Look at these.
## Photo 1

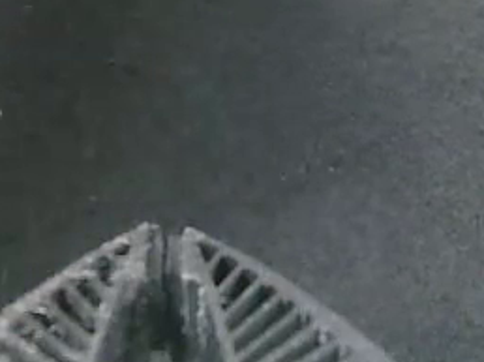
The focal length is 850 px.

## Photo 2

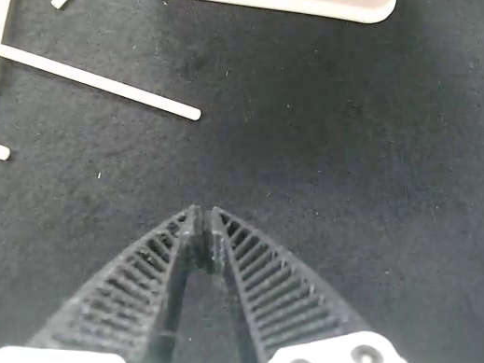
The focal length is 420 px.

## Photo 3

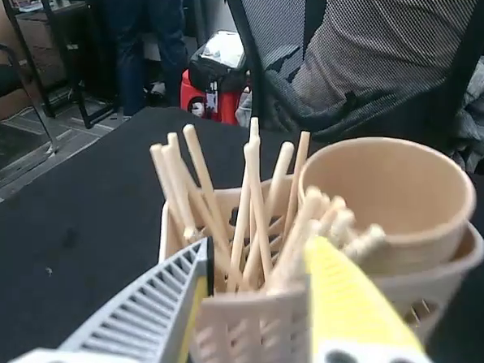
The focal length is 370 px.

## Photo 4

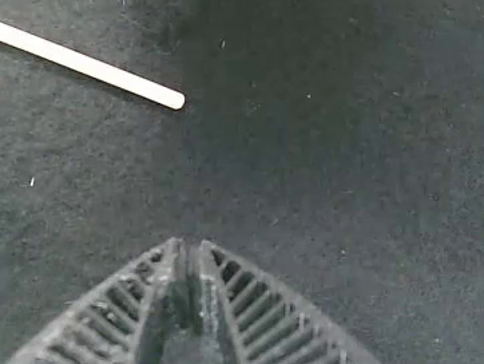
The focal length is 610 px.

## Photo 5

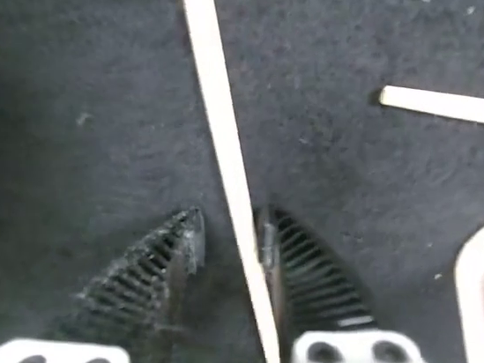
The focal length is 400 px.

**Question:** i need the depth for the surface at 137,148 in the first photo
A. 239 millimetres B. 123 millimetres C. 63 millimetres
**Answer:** A

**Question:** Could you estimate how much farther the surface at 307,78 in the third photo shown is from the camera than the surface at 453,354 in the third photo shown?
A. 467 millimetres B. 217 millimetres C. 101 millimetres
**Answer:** A

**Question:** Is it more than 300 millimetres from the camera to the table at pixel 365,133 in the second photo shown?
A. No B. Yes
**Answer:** A

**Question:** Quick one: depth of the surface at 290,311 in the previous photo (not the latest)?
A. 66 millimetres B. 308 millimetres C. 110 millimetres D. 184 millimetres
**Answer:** C

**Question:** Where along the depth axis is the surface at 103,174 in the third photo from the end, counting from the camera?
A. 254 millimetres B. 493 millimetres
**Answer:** B

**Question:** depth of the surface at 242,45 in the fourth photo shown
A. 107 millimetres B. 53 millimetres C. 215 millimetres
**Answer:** C

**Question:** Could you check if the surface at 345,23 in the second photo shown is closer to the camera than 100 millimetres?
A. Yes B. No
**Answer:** B

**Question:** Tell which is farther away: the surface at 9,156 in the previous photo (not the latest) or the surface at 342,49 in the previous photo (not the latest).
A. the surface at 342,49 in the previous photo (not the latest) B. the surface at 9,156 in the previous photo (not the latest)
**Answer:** A

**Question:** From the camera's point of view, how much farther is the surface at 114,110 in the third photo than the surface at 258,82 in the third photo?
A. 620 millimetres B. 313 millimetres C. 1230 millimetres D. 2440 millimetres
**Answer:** C

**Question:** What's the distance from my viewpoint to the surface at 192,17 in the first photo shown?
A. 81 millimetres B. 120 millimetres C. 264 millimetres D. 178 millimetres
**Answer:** C

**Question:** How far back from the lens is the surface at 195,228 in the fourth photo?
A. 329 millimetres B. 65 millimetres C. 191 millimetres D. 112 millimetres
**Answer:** C

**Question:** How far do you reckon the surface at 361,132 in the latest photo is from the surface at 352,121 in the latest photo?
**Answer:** 4 millimetres

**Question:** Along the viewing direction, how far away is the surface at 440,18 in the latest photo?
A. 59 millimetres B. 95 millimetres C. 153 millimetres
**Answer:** B

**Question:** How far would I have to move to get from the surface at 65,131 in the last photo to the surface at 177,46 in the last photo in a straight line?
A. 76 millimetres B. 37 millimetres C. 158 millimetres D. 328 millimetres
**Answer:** B

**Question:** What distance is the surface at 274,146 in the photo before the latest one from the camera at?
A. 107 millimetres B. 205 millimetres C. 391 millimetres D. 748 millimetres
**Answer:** B

